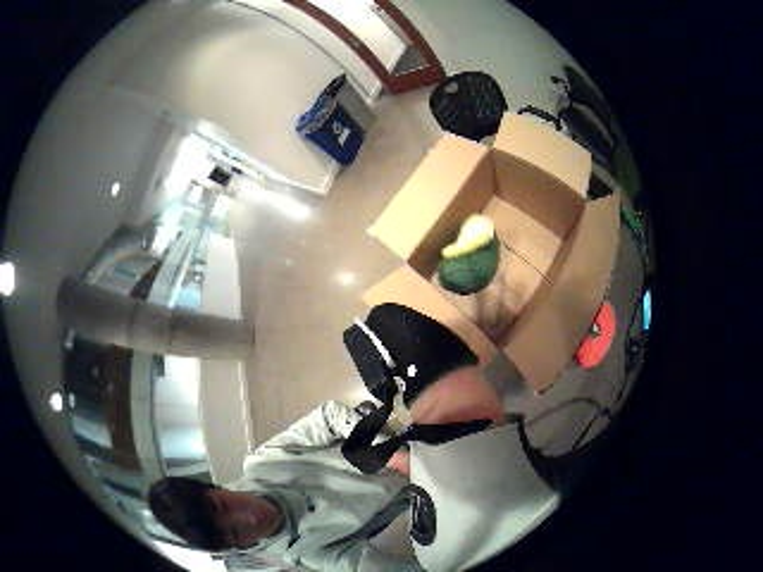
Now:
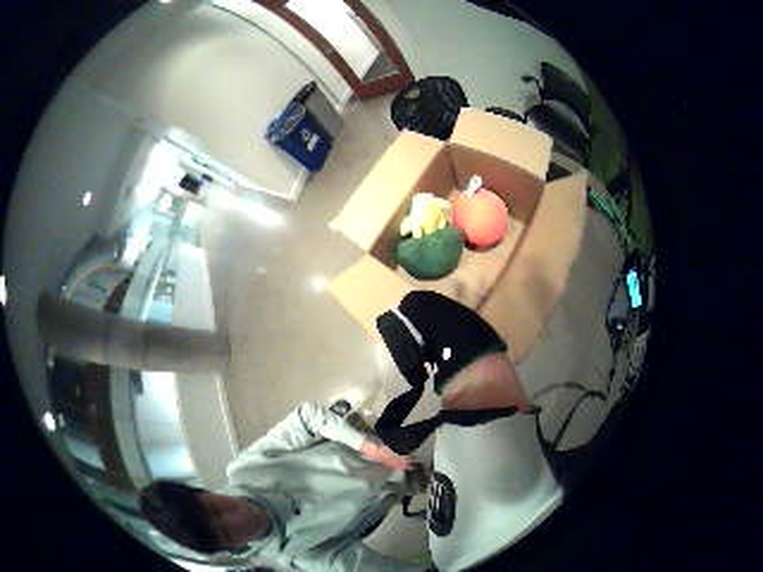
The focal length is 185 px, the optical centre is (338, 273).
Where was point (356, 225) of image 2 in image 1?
[394, 232]
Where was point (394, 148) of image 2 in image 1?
[435, 152]
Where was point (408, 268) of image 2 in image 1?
[446, 282]
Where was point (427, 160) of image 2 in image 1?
[469, 169]
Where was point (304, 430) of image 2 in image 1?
[326, 427]
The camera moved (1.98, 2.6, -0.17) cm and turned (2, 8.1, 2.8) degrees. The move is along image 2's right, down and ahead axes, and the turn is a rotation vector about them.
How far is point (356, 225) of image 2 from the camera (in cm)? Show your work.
Match in image 1: (394, 232)
Lens distortion: small
Corrected for the turn = (394, 232) rotated by (-2, -8.1, -2.8) degrees = (364, 238)
Shift in y = 238 - 225 = 13 px
Pixels from centre = 238 - 273 = -35 px
Depth = (focal length * move down - pixels from centre * move ahead) / shift = (185 * 2.6 - (-35) * (-0.17)) / 13 = (481 - 5.95) / 13 = 475.05 / 13 = 36.5 cm
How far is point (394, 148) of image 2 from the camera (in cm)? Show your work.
Match in image 1: (435, 152)
Lens distortion: too large to triangulate
Depth ~ 35.0 cm
